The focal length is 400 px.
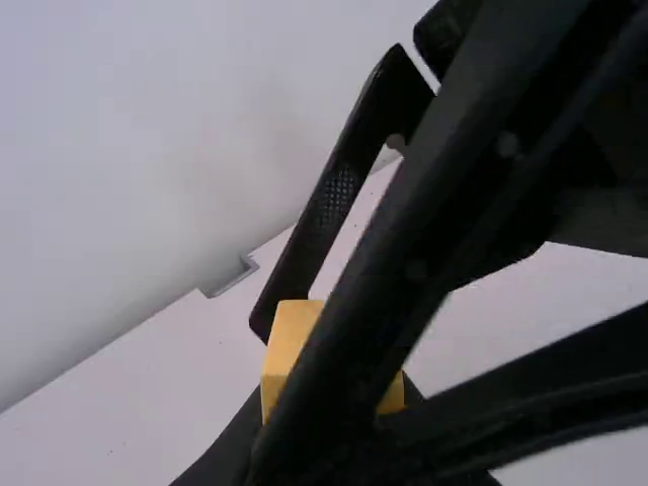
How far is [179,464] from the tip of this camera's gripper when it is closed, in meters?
0.26

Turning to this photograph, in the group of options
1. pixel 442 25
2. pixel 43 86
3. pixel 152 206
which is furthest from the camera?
pixel 152 206

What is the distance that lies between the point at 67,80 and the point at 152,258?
179 millimetres

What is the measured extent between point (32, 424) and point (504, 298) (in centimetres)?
42.5

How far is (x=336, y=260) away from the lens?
16.80 inches

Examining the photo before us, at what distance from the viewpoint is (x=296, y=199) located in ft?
1.69

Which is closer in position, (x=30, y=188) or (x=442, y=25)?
(x=442, y=25)

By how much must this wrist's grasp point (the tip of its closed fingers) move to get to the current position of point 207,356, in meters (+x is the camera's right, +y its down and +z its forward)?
(-0.115, 0.066, 0.265)

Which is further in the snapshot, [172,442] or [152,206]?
[152,206]

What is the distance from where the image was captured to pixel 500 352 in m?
0.32

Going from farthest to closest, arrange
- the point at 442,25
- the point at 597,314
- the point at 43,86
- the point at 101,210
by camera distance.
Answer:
the point at 101,210 > the point at 597,314 > the point at 43,86 > the point at 442,25

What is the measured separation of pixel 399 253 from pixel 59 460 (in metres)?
0.38

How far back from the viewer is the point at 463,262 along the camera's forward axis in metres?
0.04

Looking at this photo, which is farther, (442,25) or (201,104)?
(201,104)

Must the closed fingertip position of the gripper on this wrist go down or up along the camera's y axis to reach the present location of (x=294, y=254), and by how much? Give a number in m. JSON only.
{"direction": "up", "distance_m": 0.033}

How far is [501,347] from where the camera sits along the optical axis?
0.32 metres

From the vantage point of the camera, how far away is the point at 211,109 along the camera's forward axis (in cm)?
39.3

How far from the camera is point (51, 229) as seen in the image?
0.34 m

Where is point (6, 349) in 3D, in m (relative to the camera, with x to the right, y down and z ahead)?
(-0.295, 0.093, 0.354)

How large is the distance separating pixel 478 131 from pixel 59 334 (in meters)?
0.45

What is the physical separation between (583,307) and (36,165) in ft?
1.54

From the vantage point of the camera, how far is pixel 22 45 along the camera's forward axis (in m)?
0.28

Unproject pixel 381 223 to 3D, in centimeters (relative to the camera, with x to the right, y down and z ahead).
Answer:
(0.5, -0.3, 4.5)

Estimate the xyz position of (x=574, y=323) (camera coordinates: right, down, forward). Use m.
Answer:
(0.202, 0.064, 0.328)

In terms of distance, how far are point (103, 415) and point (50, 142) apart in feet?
0.75

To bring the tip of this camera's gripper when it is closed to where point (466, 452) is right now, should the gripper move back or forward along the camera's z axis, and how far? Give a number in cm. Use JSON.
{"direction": "back", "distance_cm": 4.2}

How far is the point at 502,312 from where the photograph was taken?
34.7 cm
